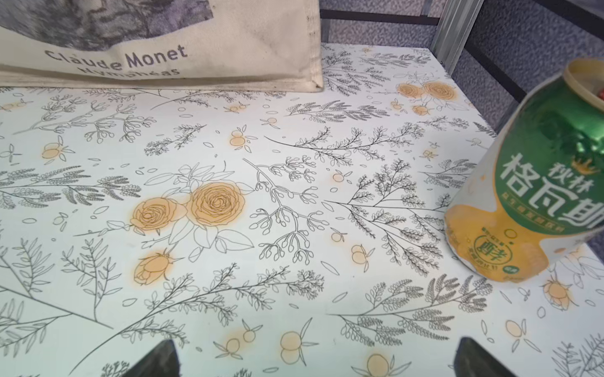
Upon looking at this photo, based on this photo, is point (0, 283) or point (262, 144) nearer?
point (0, 283)

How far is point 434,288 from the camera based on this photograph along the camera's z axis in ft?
0.58

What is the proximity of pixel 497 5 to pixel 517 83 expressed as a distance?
0.355ft

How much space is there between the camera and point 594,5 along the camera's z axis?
0.850 feet

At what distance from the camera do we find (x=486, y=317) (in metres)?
0.17

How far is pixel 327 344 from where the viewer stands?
151mm

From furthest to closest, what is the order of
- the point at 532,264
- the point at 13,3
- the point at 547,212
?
the point at 13,3, the point at 532,264, the point at 547,212

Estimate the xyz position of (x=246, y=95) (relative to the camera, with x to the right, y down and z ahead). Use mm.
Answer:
(-57, -91, 298)

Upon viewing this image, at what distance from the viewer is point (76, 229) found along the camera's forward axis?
18.6 centimetres

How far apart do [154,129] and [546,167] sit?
276 millimetres

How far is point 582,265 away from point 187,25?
0.35 m

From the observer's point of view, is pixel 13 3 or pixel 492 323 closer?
pixel 492 323

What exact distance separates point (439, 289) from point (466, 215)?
0.05 m

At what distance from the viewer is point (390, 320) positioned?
0.532 feet

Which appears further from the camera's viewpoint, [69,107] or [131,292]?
[69,107]

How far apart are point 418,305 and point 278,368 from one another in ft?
0.29

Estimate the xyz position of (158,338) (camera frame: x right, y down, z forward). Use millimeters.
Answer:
(-74, 73, 149)

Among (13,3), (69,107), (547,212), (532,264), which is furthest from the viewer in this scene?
(69,107)

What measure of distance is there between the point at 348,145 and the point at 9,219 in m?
0.25

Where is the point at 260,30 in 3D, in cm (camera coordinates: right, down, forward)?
(-3.7, -13.4, 26.0)

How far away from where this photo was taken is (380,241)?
0.647 ft

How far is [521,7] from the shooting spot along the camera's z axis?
0.34 metres

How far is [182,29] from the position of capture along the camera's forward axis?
0.24 metres
